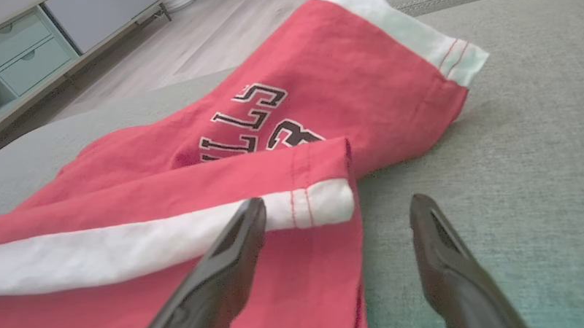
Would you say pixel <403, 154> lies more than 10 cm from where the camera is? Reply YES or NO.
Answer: YES
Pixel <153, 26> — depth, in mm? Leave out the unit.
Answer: 3104
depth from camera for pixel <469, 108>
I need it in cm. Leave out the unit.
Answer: 17.2
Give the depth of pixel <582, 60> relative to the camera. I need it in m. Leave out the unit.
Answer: 0.166
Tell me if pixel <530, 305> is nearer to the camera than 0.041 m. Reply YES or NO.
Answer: NO
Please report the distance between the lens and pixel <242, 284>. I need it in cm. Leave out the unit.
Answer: 8.7
